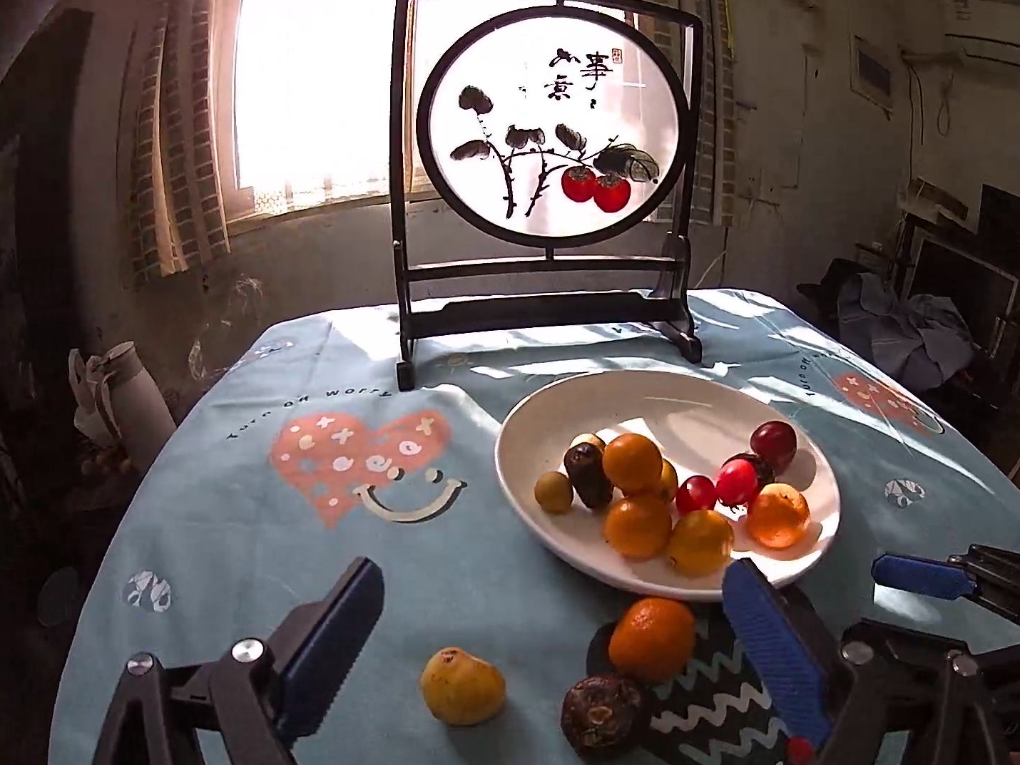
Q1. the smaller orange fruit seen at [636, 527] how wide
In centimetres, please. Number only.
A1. 4.1

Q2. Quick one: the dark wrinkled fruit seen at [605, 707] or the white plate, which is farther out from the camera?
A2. white plate

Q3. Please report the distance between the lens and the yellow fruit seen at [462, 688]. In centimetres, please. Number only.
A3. 16.9

